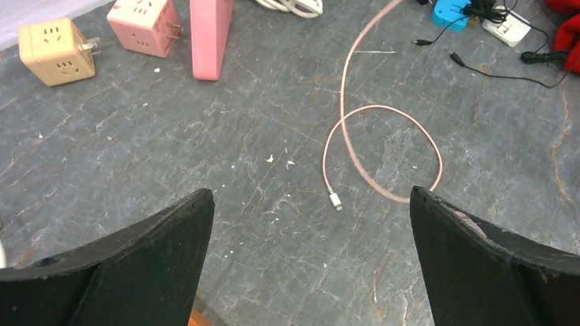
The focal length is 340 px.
The pink plastic socket block located at (x=142, y=17) sideways from the fingers: how far, in cm? Round it. Leave out the unit. Positive means right. -21
How far away along the pointing direction is the pink plastic socket block located at (x=142, y=17) from the gripper fingertips, in cm? Round it. Leave out the unit. 32
Is the tan cube adapter beyond where the jaws end up after a 50 cm advance along their pointing direction? Write 1 for yes and 0 for no. 0
left or right for the tan cube adapter left
